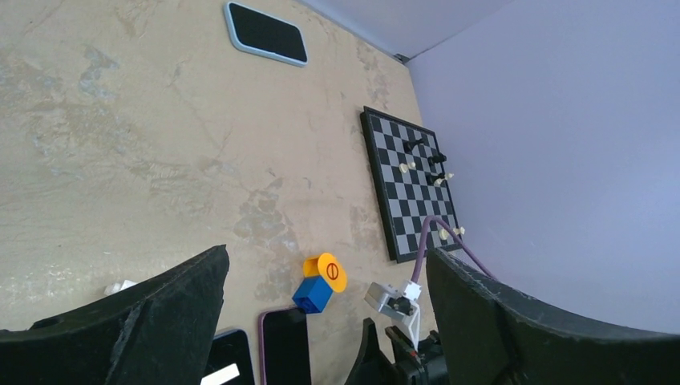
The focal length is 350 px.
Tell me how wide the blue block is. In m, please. 0.04
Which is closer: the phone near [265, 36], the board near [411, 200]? phone
